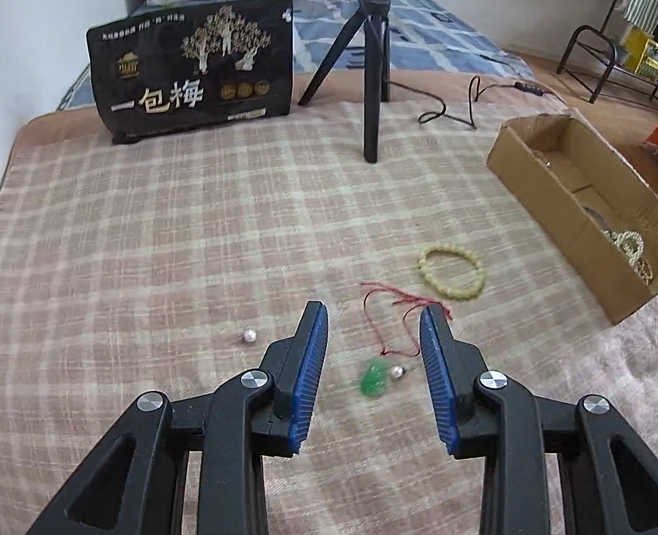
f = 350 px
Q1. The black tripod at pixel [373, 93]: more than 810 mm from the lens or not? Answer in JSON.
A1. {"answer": false}

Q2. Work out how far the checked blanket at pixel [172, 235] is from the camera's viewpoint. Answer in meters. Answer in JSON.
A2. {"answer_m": 0.287}

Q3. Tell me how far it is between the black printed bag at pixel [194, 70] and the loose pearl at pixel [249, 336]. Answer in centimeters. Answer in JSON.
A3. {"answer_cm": 28.0}

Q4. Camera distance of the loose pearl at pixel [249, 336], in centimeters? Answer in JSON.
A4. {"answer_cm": 24.5}

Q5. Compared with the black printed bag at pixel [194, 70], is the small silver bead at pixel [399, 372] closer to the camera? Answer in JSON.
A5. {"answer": true}

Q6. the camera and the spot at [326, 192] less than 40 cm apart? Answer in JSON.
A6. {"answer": true}

